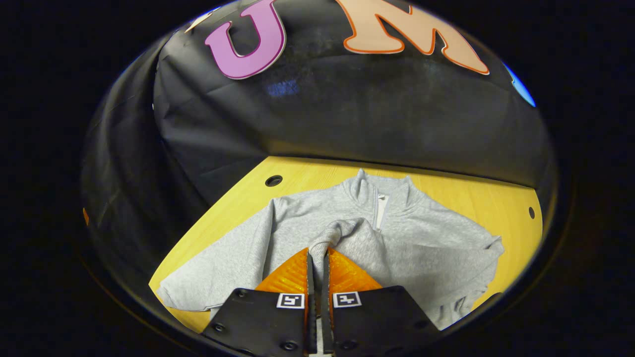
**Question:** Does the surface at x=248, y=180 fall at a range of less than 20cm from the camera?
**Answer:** No.

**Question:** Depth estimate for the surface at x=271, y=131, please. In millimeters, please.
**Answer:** 435mm.

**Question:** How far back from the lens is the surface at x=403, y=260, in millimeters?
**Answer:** 175mm.

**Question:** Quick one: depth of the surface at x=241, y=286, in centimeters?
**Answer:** 18.8cm.

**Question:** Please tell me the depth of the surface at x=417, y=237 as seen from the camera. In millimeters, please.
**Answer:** 221mm.

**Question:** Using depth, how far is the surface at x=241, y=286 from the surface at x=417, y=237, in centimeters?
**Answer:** 31.5cm.

